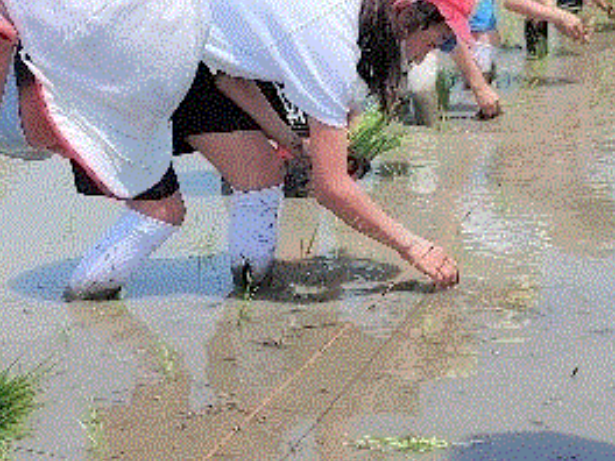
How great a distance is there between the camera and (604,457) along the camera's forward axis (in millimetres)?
3089

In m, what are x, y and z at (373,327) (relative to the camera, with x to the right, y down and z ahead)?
(0.19, 0.27, 3.99)

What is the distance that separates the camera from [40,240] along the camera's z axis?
4783 mm

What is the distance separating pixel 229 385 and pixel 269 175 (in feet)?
2.84

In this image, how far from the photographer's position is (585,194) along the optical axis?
5.50 m

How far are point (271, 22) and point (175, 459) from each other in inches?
49.6

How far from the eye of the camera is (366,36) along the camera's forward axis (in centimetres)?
388

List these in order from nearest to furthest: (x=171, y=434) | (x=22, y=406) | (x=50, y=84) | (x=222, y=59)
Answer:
(x=50, y=84) → (x=22, y=406) → (x=171, y=434) → (x=222, y=59)

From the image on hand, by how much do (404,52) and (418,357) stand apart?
853mm

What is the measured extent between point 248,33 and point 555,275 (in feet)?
4.30

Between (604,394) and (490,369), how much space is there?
320mm

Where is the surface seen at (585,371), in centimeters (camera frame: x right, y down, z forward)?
(70, 36, 360)

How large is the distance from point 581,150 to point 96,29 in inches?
196

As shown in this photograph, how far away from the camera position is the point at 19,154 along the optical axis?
2224 millimetres

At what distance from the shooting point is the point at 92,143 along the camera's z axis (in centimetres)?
169

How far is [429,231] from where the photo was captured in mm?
4990

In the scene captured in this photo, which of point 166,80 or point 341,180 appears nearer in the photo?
point 166,80

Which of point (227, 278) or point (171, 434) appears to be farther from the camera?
point (227, 278)

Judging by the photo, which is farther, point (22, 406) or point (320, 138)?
point (320, 138)

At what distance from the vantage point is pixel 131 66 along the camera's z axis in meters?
1.63

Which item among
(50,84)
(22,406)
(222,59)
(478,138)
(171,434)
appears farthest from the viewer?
(478,138)

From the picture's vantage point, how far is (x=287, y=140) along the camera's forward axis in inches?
163

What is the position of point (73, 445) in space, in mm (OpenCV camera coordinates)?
(-537, 495, 3173)
